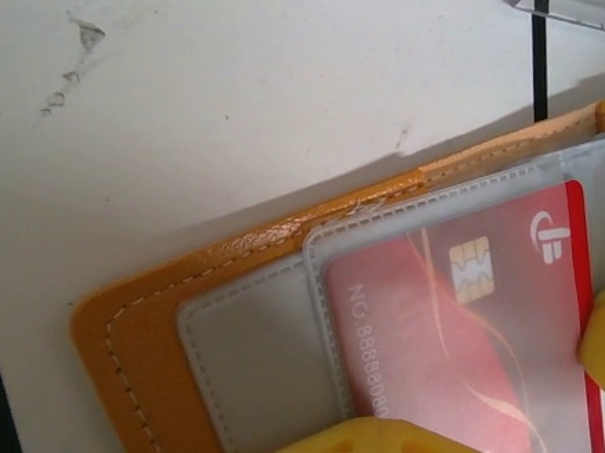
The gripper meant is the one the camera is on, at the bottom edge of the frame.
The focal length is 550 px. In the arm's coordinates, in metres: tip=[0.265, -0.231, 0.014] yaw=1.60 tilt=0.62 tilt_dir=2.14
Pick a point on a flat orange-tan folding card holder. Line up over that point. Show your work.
Flat orange-tan folding card holder: pixel (139, 344)
Going straight down, the gripper lands at: (358, 429)
Error right in the picture ~ -0.036 m
Error up in the picture ~ 0.023 m
Picture right, in the arm's axes = (cos(yaw), sin(yaw)) = (cos(1.60), sin(1.60)) = (-0.029, 1.000)
Picture up, in the arm's axes = (-sin(yaw), cos(yaw)) = (-1.000, -0.029)
Move = error right * picture right + error up * picture up = -0.036 * (-0.029, 1.000) + 0.023 * (-1.000, -0.029) = (-0.022, -0.037) m
New position = tip + move = (0.265, -0.231) + (-0.022, -0.037) = (0.243, -0.268) m
Distance to move = sqrt((-0.022)**2 + (-0.037)**2) = 0.043 m
Lined up before the move (within 0.02 m)? 0.043 >= 0.02, so no
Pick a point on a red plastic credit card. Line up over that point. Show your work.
Red plastic credit card: pixel (463, 327)
Going straight down, the gripper lands at: (358, 429)
Error right in the picture ~ 0.017 m
Error up in the picture ~ 0.019 m
Picture right, in the arm's axes = (cos(yaw), sin(yaw)) = (cos(1.60), sin(1.60)) = (-0.029, 1.000)
Picture up, in the arm's axes = (-sin(yaw), cos(yaw)) = (-1.000, -0.029)
Move = error right * picture right + error up * picture up = 0.017 * (-0.029, 1.000) + 0.019 * (-1.000, -0.029) = (-0.019, 0.016) m
New position = tip + move = (0.265, -0.231) + (-0.019, 0.016) = (0.246, -0.215) m
Distance to move = sqrt((-0.019)**2 + 0.016**2) = 0.025 m
Lined up before the move (within 0.02 m)? 0.025 >= 0.02, so no
